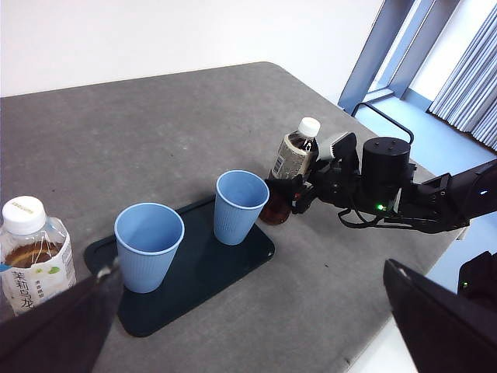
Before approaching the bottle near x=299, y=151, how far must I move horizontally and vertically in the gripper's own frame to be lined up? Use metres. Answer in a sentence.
The gripper should go 0.067 m right and 0.066 m down.
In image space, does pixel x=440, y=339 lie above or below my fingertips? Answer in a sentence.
In the image, pixel x=440, y=339 is below the fingertips.
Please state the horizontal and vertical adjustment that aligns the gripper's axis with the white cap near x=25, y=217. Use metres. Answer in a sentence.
Shift 0.191 m left and 0.055 m down.
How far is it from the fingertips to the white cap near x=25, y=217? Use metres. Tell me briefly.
0.256 m away.
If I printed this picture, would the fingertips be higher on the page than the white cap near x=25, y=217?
No.
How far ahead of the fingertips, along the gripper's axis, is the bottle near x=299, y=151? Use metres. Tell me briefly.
Roughly 0.417 m.
